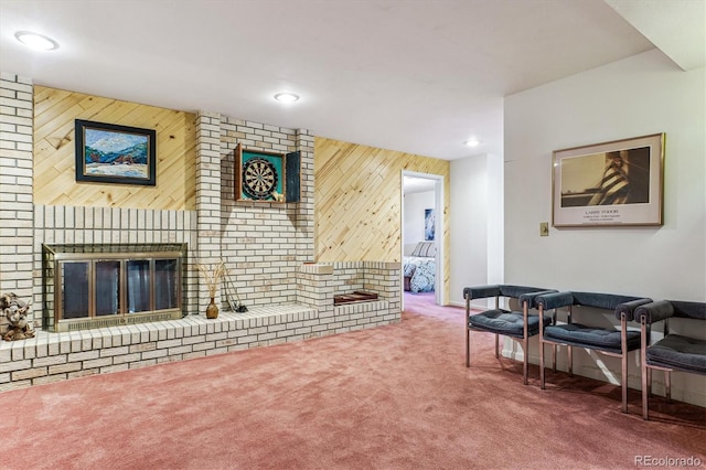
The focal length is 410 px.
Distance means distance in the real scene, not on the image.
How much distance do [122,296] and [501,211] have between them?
5263 millimetres

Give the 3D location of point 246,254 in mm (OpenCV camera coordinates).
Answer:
(-1209, 219, 4645)

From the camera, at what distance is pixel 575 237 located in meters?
3.32

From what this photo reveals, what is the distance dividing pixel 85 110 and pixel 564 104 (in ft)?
13.9

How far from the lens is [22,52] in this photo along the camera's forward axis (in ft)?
9.62

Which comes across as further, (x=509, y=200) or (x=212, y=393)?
(x=509, y=200)

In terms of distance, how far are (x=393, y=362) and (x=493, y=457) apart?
1620mm

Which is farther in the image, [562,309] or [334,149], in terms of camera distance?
[334,149]

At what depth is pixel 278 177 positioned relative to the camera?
16.1ft

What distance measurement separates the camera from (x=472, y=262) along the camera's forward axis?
6.42 meters

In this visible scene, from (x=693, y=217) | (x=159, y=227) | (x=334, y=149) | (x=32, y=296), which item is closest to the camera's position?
(x=693, y=217)

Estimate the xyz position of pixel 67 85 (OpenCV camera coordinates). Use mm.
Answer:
(-2478, -1299, 3553)

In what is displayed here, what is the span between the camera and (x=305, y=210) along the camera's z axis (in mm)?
5027

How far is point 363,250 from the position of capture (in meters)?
5.85

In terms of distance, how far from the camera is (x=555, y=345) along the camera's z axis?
11.2 ft

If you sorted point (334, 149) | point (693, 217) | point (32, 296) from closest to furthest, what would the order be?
point (693, 217), point (32, 296), point (334, 149)

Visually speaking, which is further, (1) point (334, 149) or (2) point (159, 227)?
(1) point (334, 149)

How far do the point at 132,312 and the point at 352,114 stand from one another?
9.66 ft

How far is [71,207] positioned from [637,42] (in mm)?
4613

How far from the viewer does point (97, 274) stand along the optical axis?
3713mm

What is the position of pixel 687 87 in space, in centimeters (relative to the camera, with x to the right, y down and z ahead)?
(225, -99, 274)

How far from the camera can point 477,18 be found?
2.47 m

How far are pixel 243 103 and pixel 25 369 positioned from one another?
2.85 metres
